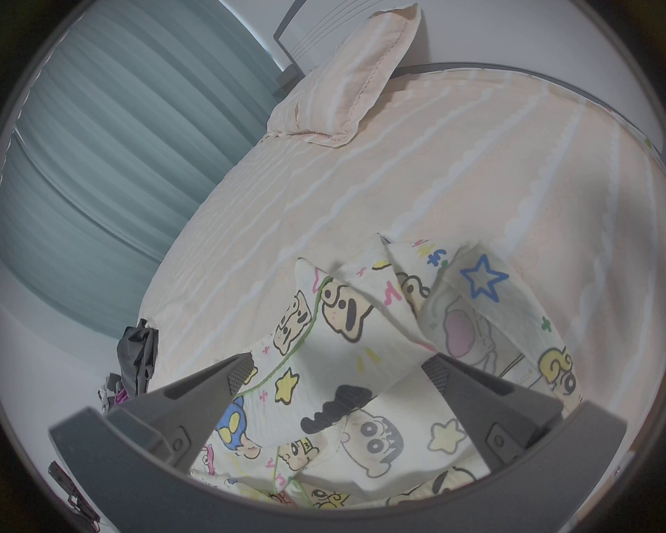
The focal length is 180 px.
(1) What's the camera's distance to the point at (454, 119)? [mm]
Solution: 179 mm.
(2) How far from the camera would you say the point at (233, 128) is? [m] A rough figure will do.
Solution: 0.97 m.
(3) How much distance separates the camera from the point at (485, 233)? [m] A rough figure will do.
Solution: 0.11 m.
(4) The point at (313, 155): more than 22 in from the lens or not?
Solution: No.
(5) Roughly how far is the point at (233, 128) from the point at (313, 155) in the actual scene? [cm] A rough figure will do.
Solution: 121 cm.
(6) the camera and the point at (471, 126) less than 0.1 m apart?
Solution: No.
